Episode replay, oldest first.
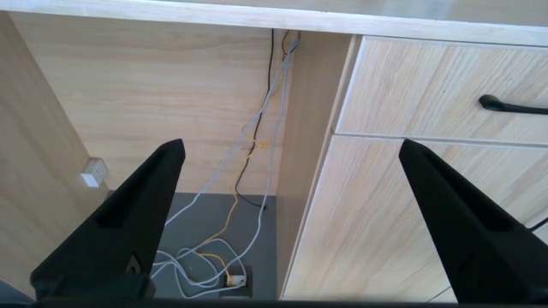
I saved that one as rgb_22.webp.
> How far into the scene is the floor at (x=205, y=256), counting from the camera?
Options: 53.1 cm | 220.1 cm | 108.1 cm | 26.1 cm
108.1 cm
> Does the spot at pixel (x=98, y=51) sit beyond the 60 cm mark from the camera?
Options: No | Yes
Yes
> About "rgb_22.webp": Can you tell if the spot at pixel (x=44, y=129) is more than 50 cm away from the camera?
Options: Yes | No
Yes
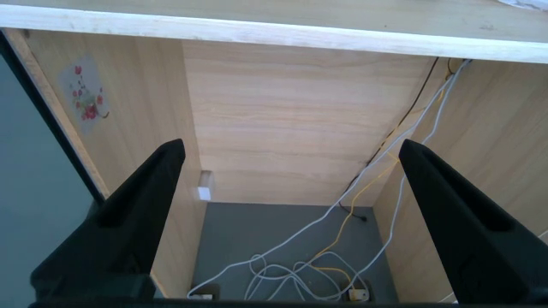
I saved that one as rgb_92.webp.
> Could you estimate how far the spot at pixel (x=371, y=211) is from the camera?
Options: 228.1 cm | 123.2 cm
123.2 cm
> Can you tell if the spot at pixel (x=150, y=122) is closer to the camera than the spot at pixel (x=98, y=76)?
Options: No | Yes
No
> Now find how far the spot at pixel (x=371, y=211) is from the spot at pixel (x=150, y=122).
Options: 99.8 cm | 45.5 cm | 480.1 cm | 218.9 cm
99.8 cm
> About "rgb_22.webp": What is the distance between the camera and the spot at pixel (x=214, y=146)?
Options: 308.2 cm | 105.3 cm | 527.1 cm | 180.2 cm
105.3 cm
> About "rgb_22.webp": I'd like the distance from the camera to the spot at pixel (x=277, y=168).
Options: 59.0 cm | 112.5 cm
112.5 cm
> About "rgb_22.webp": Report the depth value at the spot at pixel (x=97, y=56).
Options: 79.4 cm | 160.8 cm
79.4 cm
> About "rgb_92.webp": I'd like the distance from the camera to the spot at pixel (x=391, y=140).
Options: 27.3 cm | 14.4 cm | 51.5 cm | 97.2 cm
97.2 cm
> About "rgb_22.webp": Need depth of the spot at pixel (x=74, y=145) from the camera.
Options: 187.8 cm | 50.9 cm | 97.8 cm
97.8 cm
